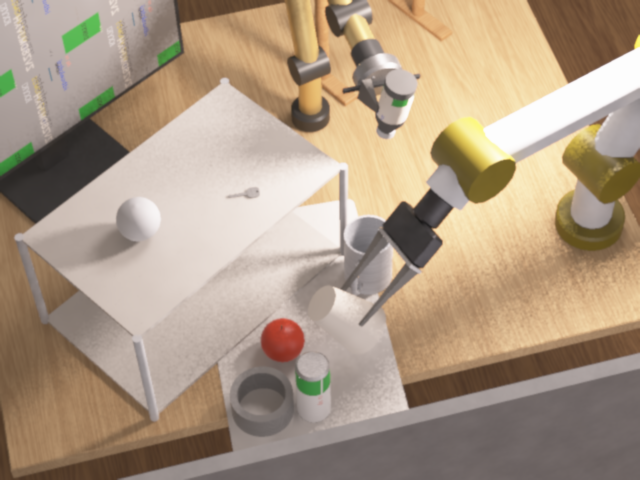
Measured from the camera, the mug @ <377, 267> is 2.33 meters away.
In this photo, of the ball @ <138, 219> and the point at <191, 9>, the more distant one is the point at <191, 9>.
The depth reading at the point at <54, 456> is 2.22 meters.
